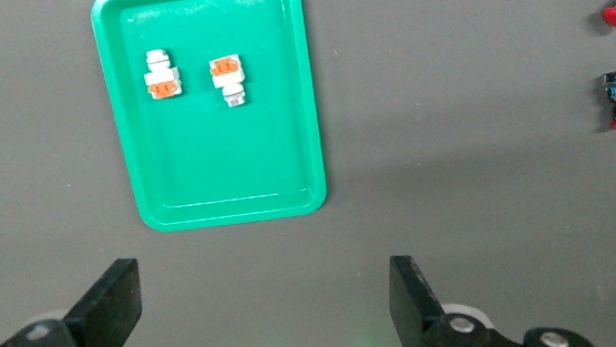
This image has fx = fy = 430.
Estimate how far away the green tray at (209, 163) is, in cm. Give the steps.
True size ≈ 26.4 cm
Edge pixels: (115, 115), (312, 85)
Size in pixels = √((312 - 115)² + (115 - 85)²) = 199 px
Depth = focal length · true size / size in pixels = 430 · 26.4 / 199 = 57.0 cm
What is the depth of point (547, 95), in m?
0.58
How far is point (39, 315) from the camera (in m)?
0.67
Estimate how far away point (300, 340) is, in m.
0.68
